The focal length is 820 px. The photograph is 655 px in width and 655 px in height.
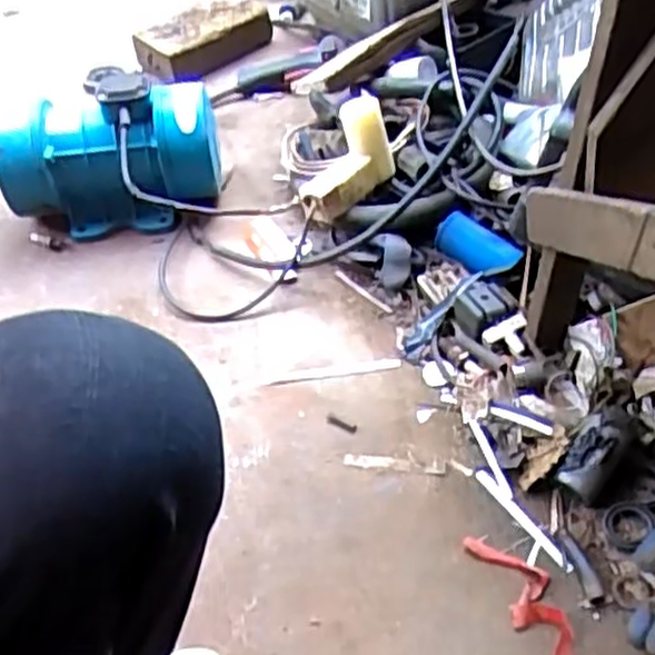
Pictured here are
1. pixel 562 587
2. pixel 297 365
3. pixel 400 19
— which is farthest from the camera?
pixel 400 19

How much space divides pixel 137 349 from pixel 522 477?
1.719 ft

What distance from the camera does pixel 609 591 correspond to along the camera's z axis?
0.659 metres

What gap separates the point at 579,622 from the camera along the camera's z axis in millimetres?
643

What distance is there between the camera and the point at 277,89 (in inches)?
48.22

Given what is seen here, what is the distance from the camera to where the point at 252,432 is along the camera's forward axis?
0.802 meters

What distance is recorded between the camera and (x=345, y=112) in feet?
3.067

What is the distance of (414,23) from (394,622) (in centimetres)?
73.1

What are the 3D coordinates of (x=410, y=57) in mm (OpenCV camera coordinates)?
(101, -327, 996)

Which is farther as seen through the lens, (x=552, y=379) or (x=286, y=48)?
(x=286, y=48)

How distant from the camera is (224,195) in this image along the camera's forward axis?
3.582 ft

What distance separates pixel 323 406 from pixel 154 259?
30.5cm

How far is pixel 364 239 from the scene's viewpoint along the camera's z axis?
2.974 feet

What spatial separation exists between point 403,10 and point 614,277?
52.0 cm

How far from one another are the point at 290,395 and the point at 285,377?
0.025 metres

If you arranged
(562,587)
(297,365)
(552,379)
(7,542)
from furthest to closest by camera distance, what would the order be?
(297,365)
(552,379)
(562,587)
(7,542)

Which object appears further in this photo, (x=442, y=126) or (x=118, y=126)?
(x=442, y=126)

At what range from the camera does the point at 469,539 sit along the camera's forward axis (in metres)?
0.701

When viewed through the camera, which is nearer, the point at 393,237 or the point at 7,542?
the point at 7,542

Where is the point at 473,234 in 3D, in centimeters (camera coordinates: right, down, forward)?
(15.7, -10.1, 88.3)

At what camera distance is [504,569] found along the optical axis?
2.230 ft

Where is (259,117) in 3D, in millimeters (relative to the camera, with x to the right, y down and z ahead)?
(-99, -307, 1205)

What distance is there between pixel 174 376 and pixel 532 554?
498mm
